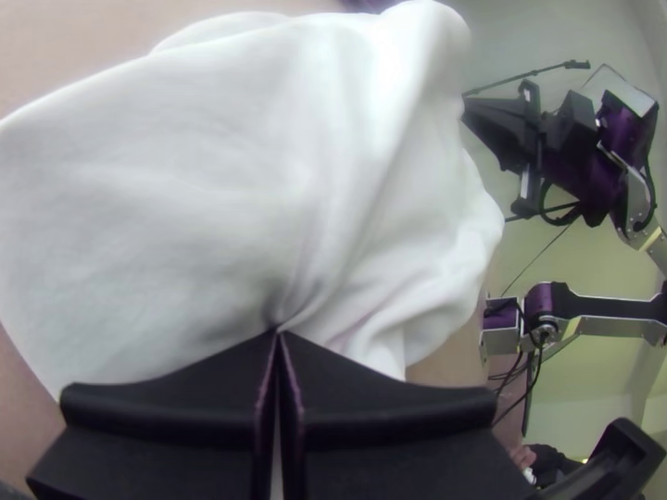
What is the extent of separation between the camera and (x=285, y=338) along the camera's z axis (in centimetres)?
8.7

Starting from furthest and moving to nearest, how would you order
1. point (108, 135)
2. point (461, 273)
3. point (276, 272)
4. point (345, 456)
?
point (461, 273) > point (276, 272) > point (108, 135) > point (345, 456)

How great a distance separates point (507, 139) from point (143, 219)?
28.6 centimetres

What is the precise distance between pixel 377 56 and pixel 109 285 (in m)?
0.138

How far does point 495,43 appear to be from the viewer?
113.0 cm

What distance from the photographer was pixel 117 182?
0.062 m

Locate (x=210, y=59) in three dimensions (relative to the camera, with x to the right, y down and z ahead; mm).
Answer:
(-33, -56, 76)

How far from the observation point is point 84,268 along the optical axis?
0.058 meters

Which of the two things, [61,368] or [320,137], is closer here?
[61,368]

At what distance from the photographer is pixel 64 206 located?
56mm

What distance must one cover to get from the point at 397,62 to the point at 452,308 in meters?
0.117

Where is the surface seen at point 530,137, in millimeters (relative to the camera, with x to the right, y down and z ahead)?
(183, -99, 236)

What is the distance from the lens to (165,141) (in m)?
0.070

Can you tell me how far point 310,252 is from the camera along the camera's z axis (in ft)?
0.317

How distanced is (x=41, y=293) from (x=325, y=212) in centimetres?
8.5

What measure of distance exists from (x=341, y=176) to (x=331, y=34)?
6.8 centimetres

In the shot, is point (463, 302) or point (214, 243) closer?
point (214, 243)

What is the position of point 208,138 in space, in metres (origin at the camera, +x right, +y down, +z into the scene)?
(-0.032, -0.030, 0.077)

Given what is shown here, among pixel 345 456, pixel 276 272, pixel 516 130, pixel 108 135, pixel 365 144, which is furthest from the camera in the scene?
pixel 516 130

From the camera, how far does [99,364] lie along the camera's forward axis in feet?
0.194

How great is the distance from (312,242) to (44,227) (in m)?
0.076

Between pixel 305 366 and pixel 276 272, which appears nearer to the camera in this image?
pixel 305 366

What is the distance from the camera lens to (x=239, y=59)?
0.083 m
